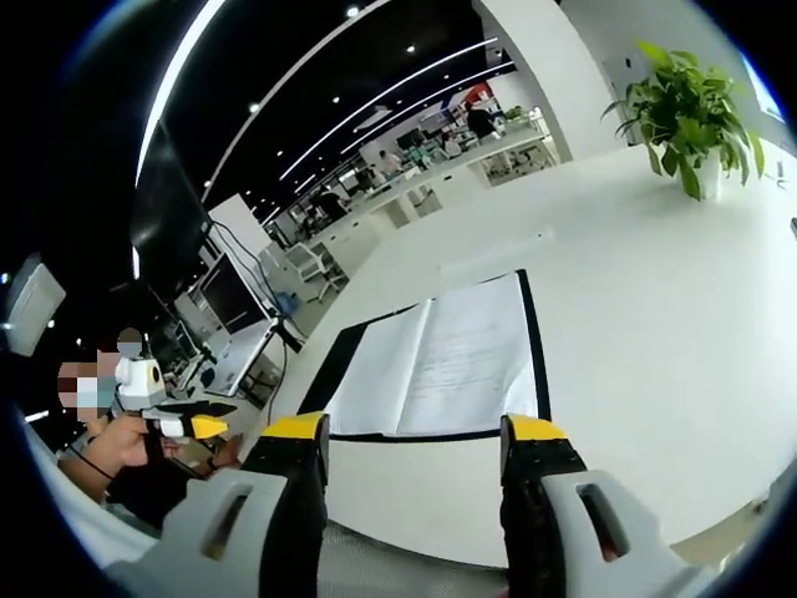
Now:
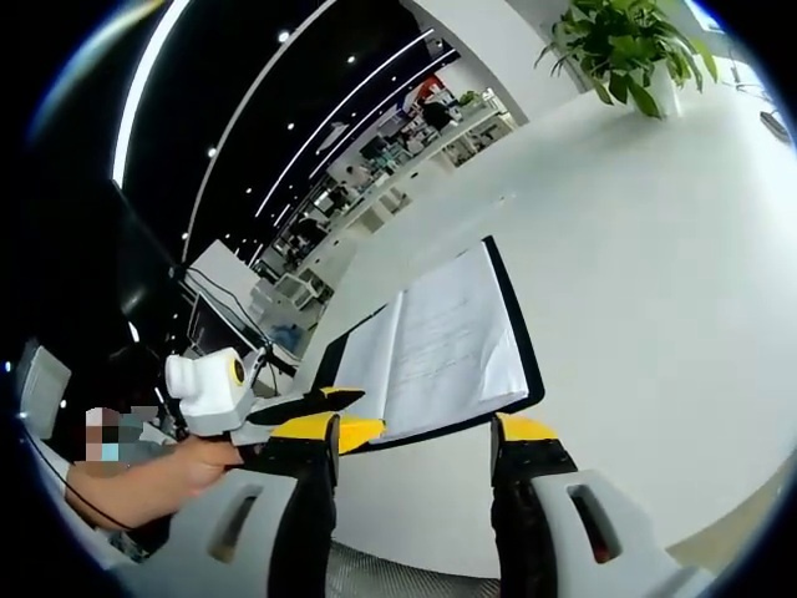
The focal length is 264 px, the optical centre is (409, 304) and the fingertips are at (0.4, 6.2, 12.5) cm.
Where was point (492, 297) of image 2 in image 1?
[519, 328]
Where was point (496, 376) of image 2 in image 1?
[515, 401]
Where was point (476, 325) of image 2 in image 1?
[501, 351]
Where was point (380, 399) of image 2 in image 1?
[399, 397]
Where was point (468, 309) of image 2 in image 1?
[496, 335]
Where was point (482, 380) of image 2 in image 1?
[502, 402]
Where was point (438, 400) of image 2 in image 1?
[458, 411]
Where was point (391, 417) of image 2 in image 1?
[409, 417]
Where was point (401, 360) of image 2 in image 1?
[425, 367]
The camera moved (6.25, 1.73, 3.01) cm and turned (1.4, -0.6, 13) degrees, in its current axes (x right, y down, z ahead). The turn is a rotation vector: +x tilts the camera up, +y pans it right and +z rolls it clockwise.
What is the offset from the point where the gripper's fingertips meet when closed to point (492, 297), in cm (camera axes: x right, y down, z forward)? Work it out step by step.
Same point in image 1: (519, 328)
Lens distortion: too large to triangulate
Depth ≈ 32.5 cm
Right of the camera ≈ 10.6 cm
Down from the camera ≈ -0.9 cm
Offset = (right, down, depth) - fingertips = (10.6, -0.9, 32.5) - (0.4, 6.2, 12.5) = (10.2, -7.1, 20.0) cm
Between the fingers? no
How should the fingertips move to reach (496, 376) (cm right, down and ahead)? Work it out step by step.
Same point in image 1: (515, 401)
Lens distortion: too large to triangulate
Depth ≈ 23.5 cm
Right of the camera ≈ 8.3 cm
Down from the camera ≈ 6.9 cm
Offset = (right, down, depth) - fingertips = (8.3, 6.9, 23.5) - (0.4, 6.2, 12.5) = (7.9, 0.7, 11.0) cm
Between the fingers? no
